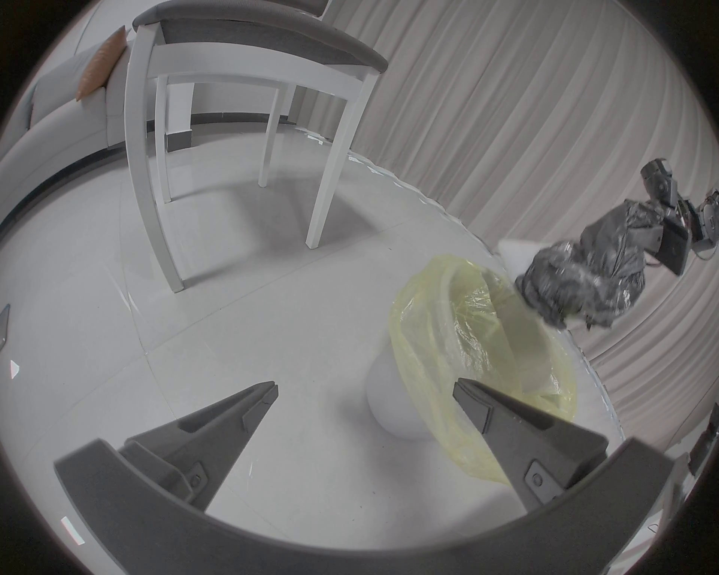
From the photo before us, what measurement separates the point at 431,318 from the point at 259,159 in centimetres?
105.4

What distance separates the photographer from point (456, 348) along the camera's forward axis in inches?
5.27

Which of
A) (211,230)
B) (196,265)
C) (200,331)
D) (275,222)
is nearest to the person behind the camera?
(200,331)

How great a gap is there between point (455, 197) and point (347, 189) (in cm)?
72.0

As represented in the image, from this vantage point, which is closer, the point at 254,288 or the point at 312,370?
the point at 312,370

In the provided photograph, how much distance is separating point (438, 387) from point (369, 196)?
0.93 m

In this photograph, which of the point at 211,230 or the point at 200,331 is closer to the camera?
the point at 200,331

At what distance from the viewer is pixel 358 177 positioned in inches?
40.79

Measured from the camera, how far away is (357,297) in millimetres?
458

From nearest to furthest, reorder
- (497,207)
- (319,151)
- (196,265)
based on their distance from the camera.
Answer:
(196,265), (497,207), (319,151)

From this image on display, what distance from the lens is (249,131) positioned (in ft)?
3.48

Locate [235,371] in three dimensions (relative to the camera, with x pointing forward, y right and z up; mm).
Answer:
(263, -199, -131)

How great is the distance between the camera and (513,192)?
907mm

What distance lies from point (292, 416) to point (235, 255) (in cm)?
35.5

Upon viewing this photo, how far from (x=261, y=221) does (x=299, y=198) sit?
20.9 cm

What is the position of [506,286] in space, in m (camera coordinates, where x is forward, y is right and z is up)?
(0.257, 0.224, 0.005)

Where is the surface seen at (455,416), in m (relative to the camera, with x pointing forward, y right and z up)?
(0.117, 0.069, -0.092)

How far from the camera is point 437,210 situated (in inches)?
47.28

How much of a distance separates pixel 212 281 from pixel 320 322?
240 millimetres

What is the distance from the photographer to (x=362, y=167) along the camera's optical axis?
1.21m

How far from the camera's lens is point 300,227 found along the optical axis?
21.39 inches

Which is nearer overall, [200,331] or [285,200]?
[200,331]

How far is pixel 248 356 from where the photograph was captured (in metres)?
0.29
